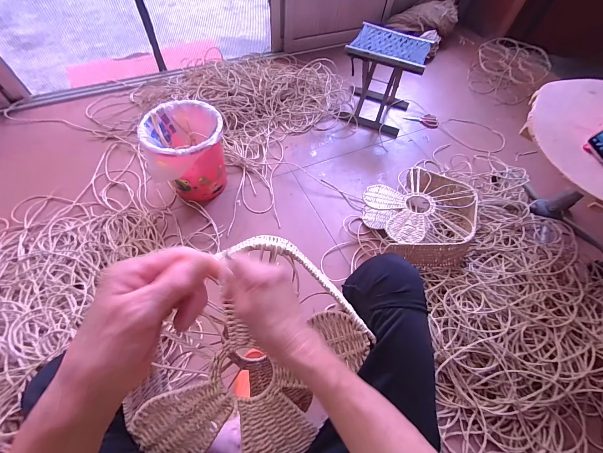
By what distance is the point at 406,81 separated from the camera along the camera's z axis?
4.773 ft

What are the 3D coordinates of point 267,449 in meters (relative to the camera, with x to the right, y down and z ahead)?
(-0.048, 0.316, 0.394)

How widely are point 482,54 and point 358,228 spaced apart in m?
1.188

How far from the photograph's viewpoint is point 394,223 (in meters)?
0.838

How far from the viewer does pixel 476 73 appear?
4.700ft

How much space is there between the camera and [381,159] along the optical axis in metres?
1.172

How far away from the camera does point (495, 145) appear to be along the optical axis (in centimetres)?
122.1

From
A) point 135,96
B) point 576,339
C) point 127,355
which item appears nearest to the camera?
point 127,355

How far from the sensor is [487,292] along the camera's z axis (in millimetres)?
764

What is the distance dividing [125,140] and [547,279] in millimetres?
1497

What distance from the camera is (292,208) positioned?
1018 millimetres

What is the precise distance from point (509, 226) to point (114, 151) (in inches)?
56.29

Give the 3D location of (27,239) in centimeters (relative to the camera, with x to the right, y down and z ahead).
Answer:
(-82.4, 3.9, 83.6)

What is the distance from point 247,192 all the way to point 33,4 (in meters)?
2.215

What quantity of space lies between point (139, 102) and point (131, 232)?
0.675 m

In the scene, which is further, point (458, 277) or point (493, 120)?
point (493, 120)

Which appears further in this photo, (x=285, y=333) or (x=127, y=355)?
(x=285, y=333)

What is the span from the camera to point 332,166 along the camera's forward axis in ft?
3.776

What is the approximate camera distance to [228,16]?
1970mm

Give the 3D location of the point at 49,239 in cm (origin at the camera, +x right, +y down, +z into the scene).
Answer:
(-75.1, 4.0, 82.8)

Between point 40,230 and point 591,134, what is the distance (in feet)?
4.954

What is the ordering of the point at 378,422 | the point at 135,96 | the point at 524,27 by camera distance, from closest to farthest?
the point at 378,422 → the point at 135,96 → the point at 524,27

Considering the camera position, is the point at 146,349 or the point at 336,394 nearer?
the point at 146,349
